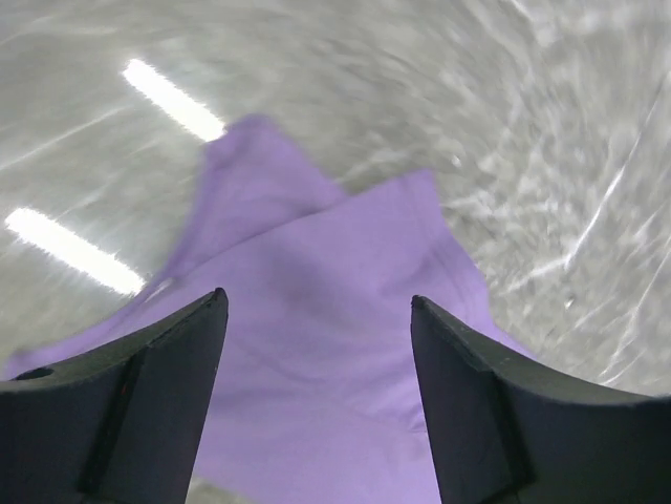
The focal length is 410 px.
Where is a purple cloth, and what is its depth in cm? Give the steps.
Location: (316, 419)
Opposite edges: (201, 475), (352, 197)
Size in pixels = sqrt((352 - 201)^2 + (475 - 197)^2) = 316 px
True size: about 22.6 cm
Depth = focal length * true size / size in pixels = 410 * 22.6 / 316 = 29.3 cm
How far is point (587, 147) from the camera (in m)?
0.343
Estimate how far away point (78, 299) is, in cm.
24.6
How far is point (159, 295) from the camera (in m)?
0.260
